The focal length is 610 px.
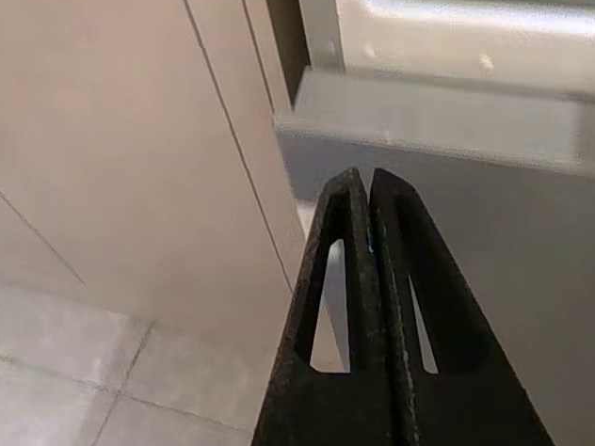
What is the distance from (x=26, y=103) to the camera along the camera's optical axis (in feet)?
2.265

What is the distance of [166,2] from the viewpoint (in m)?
0.483

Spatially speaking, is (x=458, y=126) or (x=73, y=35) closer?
(x=458, y=126)

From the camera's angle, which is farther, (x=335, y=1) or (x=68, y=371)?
(x=68, y=371)

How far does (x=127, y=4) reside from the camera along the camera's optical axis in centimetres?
50.1

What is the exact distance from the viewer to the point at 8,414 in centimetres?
121.9

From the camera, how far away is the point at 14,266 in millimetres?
1255

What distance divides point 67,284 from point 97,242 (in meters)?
0.306

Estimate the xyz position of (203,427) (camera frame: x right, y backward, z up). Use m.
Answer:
(-0.171, -1.140, -0.377)

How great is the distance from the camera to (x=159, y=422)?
1159 mm

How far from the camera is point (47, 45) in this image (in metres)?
0.583

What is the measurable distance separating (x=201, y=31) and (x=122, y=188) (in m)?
0.346

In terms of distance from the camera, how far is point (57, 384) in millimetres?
1235

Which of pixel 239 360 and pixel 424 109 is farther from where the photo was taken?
pixel 239 360

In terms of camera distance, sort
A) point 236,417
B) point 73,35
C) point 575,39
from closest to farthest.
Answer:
point 575,39 < point 73,35 < point 236,417

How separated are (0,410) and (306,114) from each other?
1091 mm

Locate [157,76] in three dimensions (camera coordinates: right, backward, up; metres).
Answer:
(-0.129, -0.569, 0.136)

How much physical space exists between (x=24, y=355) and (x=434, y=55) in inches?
45.45

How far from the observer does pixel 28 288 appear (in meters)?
1.369

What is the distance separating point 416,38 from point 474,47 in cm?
3.9

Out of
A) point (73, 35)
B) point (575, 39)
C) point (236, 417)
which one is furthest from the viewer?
point (236, 417)

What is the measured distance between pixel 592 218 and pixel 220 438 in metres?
0.888

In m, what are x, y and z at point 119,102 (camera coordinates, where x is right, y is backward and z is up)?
(-0.181, -0.623, 0.123)
